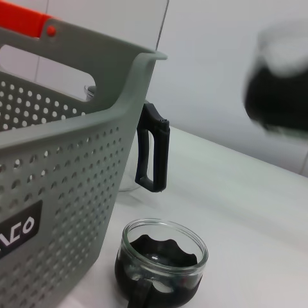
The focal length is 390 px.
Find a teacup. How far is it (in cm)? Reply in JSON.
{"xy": [161, 265], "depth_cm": 29.7}
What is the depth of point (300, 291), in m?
0.41
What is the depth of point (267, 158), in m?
0.88
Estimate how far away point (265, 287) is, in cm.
39.7
